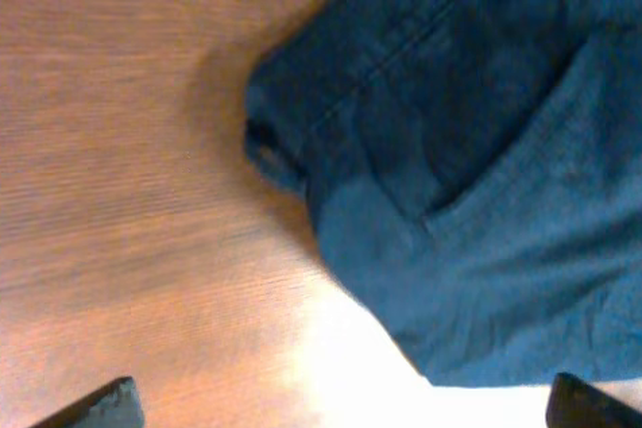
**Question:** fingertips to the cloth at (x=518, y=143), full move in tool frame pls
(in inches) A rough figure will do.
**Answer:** Go 3 inches to the right, 1 inch up and 5 inches forward.

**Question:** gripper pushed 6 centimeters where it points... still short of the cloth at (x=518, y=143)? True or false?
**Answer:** true

